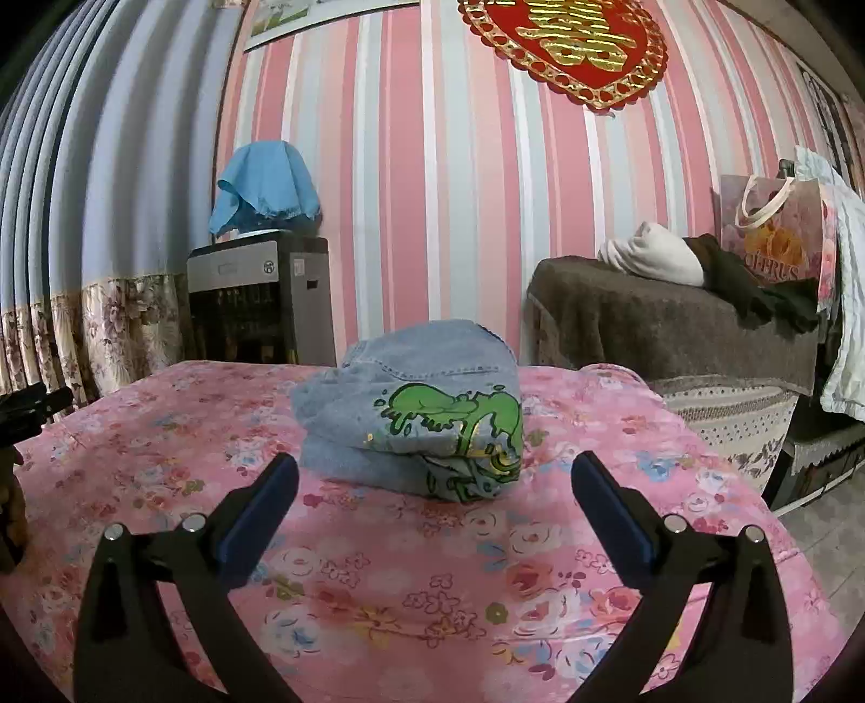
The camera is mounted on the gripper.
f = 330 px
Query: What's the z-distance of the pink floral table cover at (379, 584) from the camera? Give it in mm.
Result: The pink floral table cover at (379, 584) sits about 168 millimeters away.
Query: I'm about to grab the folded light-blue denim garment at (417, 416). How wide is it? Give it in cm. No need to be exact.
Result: About 19 centimeters across.
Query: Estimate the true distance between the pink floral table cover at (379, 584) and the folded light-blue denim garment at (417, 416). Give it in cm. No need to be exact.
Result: 13 centimeters
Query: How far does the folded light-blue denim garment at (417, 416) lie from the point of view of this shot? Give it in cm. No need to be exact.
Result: Looks like 25 centimeters.
